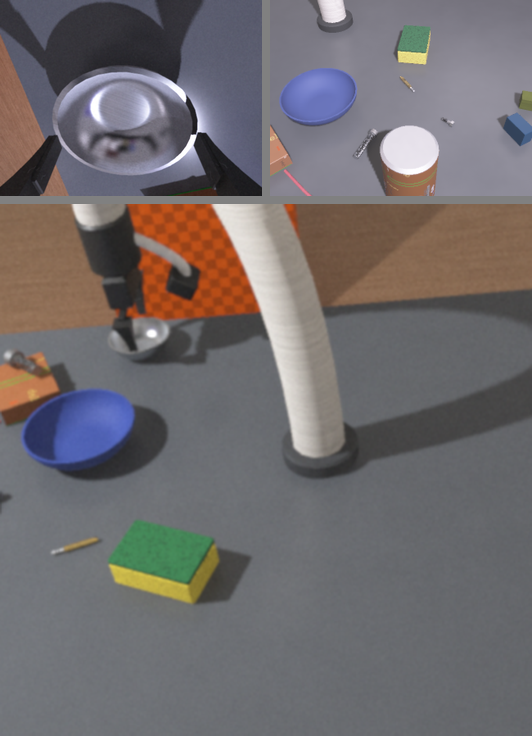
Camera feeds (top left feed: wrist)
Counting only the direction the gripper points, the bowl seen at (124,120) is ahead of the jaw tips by 3.1cm.
